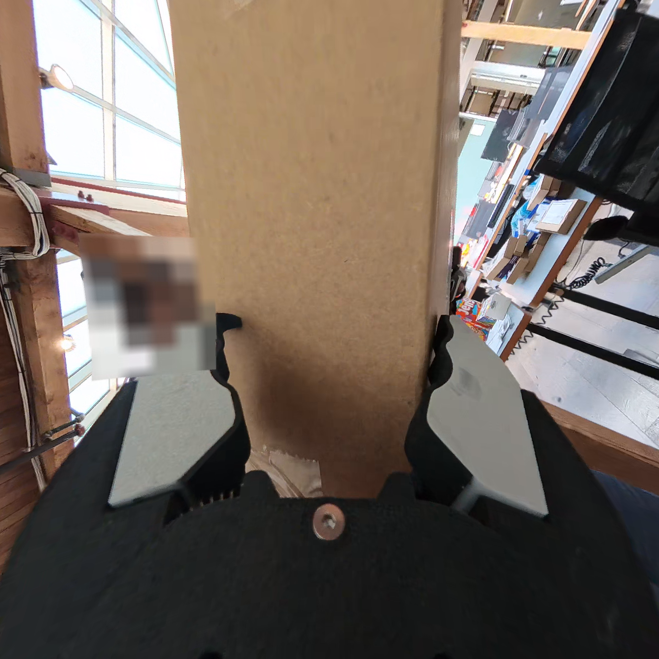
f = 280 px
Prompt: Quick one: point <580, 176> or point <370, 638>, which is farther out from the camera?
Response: Point <580, 176>.

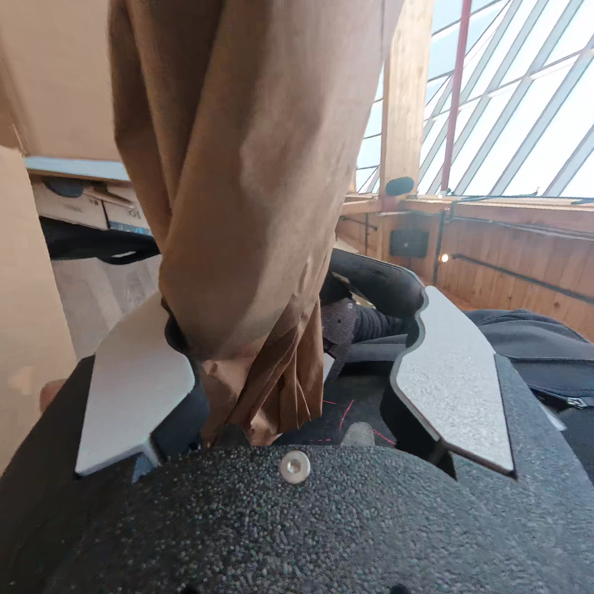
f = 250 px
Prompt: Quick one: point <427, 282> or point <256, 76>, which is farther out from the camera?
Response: Point <427, 282>.

